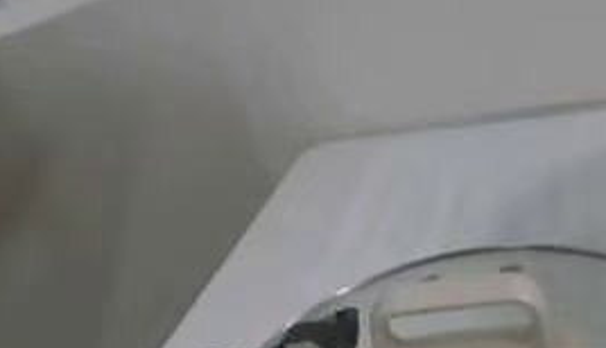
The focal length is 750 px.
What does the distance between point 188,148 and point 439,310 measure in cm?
52.9

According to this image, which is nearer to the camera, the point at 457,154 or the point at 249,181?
the point at 457,154

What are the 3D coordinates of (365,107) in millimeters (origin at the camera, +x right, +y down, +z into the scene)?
(65, -68, 757)

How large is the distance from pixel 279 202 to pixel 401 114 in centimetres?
16.4

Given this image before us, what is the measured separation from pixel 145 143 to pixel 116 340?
27.4cm

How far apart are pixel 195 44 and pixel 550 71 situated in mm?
355

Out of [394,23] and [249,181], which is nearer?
[394,23]

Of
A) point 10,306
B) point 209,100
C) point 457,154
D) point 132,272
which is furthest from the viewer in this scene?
point 10,306

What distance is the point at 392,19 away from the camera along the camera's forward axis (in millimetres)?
710

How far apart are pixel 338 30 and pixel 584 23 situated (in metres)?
0.24

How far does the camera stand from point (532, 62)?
26.97 inches

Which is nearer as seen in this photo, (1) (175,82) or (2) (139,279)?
(1) (175,82)

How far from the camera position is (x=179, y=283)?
91.5 centimetres

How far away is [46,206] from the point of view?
0.92 metres

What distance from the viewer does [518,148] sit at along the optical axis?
0.65 m

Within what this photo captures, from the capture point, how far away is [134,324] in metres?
0.96

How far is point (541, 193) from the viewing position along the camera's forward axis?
1.829 ft

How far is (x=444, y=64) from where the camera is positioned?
0.71 metres

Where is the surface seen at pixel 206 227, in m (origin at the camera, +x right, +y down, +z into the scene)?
(-0.100, 0.058, 0.872)

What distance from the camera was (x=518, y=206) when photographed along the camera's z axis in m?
0.55

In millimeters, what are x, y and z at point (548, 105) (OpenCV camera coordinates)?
(240, -67, 698)

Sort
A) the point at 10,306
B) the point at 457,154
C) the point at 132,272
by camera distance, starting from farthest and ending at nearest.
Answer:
the point at 10,306, the point at 132,272, the point at 457,154

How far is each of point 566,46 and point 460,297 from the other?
1.343 feet
